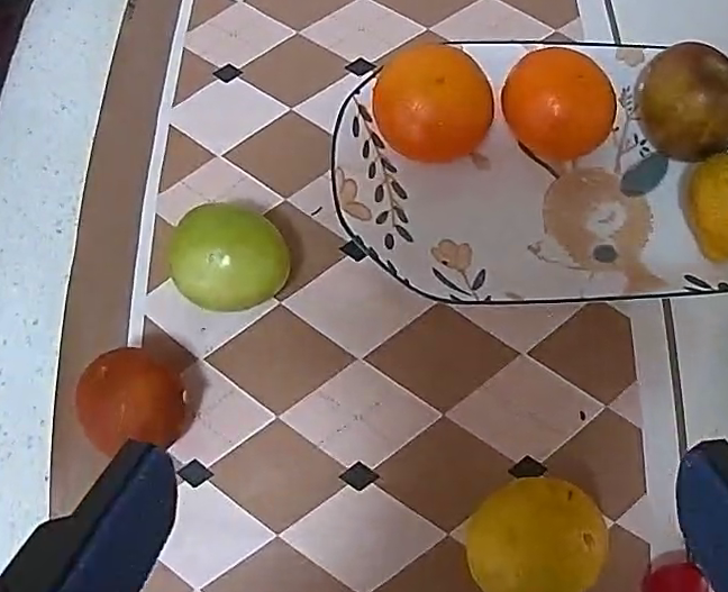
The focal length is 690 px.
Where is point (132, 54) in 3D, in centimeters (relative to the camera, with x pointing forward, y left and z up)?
(42.2, 15.8, 15.8)

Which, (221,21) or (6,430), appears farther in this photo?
(221,21)

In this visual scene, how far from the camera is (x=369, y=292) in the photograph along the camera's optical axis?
36.3 centimetres

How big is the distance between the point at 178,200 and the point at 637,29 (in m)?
0.315

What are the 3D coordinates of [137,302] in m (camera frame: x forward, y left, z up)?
(0.368, 0.126, -0.005)

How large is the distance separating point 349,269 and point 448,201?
0.065m

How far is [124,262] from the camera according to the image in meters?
0.376

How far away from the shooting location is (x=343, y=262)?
0.369 meters

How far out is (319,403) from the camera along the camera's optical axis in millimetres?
346

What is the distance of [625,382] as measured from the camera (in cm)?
33.9

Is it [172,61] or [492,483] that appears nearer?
[492,483]

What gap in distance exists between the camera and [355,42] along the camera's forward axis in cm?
41.5

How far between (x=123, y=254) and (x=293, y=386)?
0.127 meters

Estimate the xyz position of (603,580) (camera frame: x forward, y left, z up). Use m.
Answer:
(0.309, -0.117, -0.144)

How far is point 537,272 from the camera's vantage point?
348 mm

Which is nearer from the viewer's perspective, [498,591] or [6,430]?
[498,591]

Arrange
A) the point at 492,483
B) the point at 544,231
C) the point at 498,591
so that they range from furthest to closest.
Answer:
the point at 544,231 → the point at 492,483 → the point at 498,591

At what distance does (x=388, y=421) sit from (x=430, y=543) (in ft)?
0.212

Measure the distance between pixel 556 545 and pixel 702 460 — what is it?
0.603 ft

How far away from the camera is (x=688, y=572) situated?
287 millimetres

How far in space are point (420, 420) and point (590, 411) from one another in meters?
0.087

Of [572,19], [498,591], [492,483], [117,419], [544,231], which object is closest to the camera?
[498,591]

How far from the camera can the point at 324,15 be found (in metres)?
0.423
